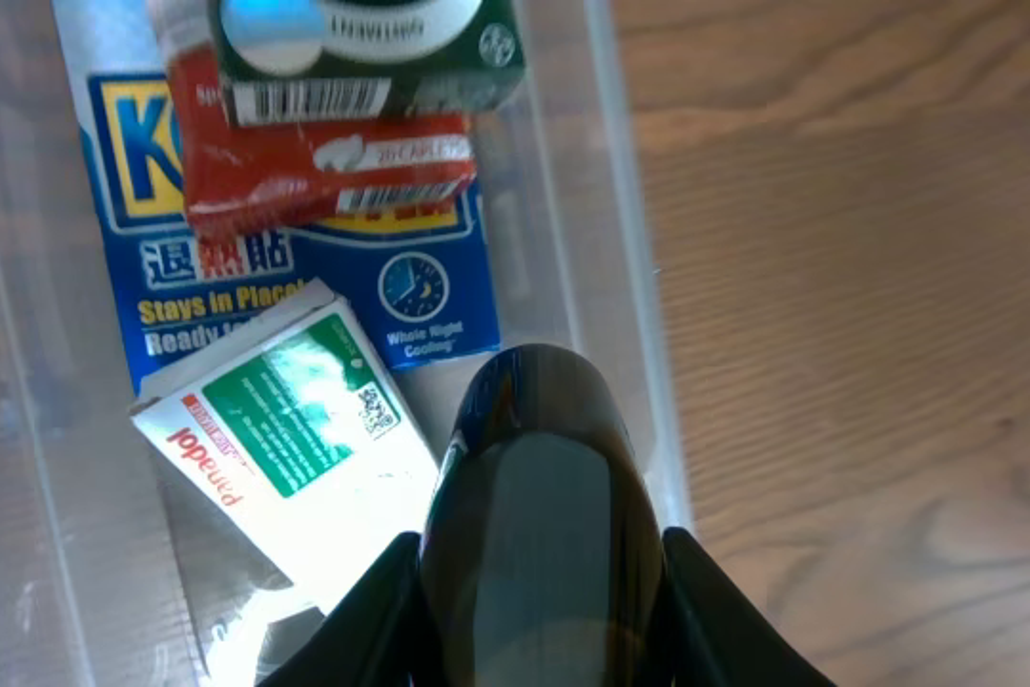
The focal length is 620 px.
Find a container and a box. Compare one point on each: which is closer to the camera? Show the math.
Container: pixel (50, 546), depth ~ 18.1 cm
Box: pixel (363, 58), depth ~ 12.2 cm
Compare the depths: 12.2 < 18.1
Closer to the camera: box
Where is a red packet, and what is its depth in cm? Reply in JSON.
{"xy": [287, 174], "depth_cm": 14.2}
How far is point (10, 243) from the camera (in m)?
0.18
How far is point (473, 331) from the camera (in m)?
0.19
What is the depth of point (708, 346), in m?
0.25
